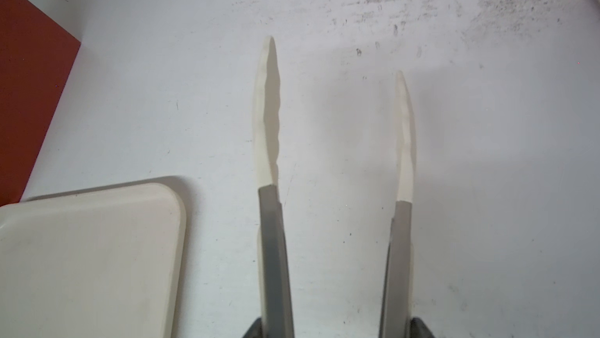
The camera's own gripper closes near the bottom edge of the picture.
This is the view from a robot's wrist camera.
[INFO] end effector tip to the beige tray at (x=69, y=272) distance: 262 mm
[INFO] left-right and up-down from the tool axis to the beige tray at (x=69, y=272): 227 mm left, then 77 mm down
